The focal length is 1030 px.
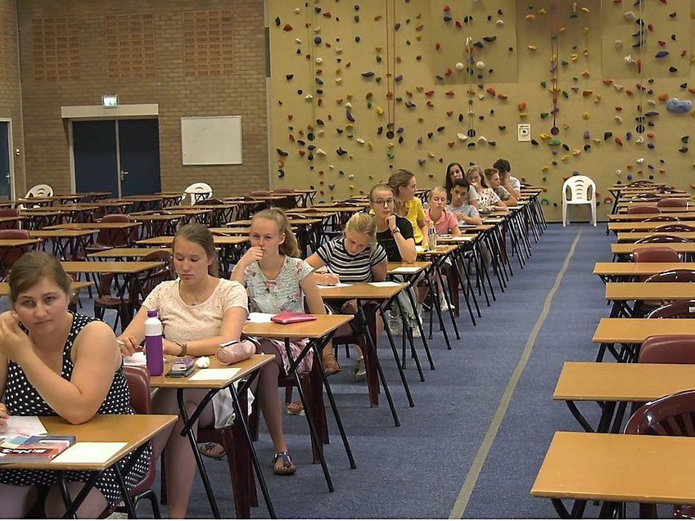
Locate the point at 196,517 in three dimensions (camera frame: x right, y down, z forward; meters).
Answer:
(-0.60, 1.02, 4.08)

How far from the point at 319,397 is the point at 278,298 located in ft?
1.80

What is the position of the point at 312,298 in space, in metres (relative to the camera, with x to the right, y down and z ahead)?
(-0.17, 0.18, 5.06)

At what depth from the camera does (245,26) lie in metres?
18.7

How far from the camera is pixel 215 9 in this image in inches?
739

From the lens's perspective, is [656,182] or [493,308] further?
[656,182]

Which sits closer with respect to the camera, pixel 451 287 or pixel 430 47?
pixel 451 287

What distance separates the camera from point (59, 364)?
307cm

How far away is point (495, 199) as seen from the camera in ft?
39.5

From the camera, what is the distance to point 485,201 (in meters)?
11.7

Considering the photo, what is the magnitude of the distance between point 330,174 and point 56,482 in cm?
1585

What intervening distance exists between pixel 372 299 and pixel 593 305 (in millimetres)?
4149

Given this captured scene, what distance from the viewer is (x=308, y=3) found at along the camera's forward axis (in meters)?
18.4

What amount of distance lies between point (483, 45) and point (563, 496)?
1621 cm

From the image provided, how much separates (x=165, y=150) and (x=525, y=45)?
268 inches

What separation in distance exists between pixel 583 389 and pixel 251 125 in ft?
52.6

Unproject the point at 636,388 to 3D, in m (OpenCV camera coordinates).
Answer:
(0.88, 0.39, 3.14)

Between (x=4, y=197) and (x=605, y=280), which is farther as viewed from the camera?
(x=4, y=197)

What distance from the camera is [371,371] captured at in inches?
230

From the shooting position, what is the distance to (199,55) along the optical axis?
18.9m

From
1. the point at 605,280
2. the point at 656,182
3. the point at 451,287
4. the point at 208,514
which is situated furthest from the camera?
the point at 656,182

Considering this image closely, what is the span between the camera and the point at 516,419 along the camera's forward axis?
5.43 metres

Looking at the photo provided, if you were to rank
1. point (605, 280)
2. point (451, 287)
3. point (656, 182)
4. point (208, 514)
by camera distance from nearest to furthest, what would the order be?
point (208, 514), point (605, 280), point (451, 287), point (656, 182)
